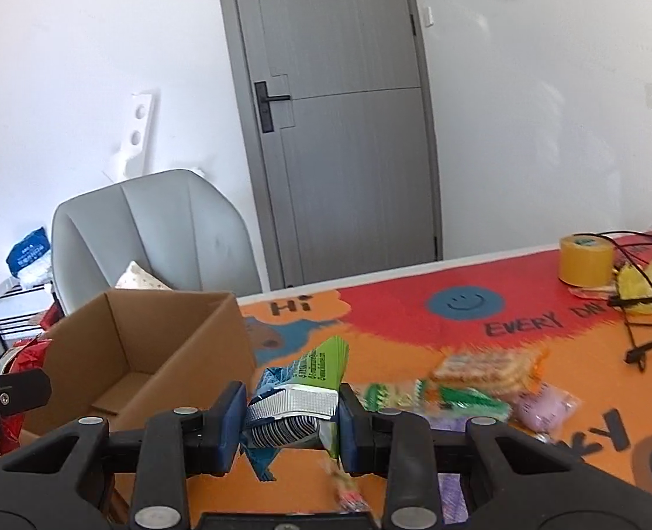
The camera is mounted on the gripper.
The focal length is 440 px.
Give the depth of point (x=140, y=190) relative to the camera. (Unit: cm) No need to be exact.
~98 centimetres
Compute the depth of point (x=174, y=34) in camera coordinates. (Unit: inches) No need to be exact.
~65 inches
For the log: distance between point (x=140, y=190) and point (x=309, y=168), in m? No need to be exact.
~1.07 metres
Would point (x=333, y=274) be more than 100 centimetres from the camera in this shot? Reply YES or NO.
YES
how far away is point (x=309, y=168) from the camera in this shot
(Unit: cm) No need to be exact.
~195 centimetres
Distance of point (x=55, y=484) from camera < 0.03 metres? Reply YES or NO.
NO
